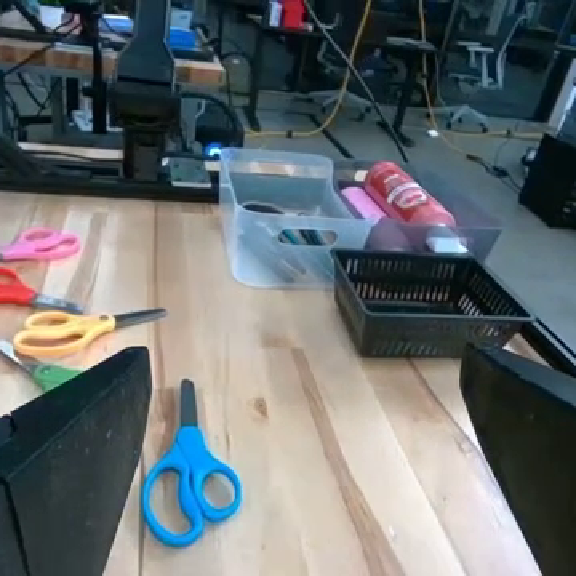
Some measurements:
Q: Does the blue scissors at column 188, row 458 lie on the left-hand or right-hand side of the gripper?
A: Left.
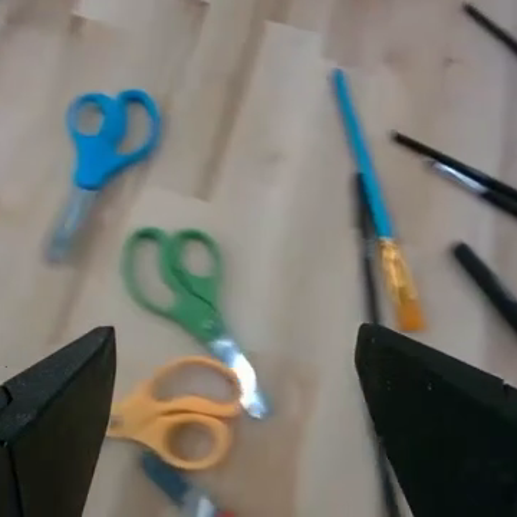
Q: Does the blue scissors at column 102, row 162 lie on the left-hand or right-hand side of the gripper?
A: Left.
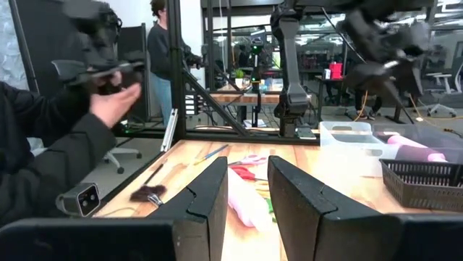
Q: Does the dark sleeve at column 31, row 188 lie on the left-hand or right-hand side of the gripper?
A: Left.
